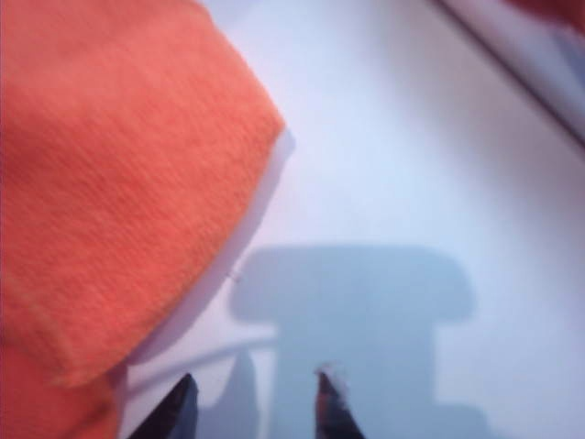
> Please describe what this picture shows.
The picture is a blurry close-up of an orange-red fabric on a pale surface, with a shadow cast beside it and dark gripper tips at the bottom edge.
> From this vantage point, how far off is the spot at pixel (545, 349)?
14.8 cm
> Depth-wise, which is further back, the spot at pixel (517, 422) or the point at (118, 184)?
the spot at pixel (517, 422)
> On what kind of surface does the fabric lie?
On a smooth white surface.
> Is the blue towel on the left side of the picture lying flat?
The fabric on the left side is not blue but orange-red.
> Tell me the distance from the viewpoint to the spot at pixel (423, 243).
15.5 cm
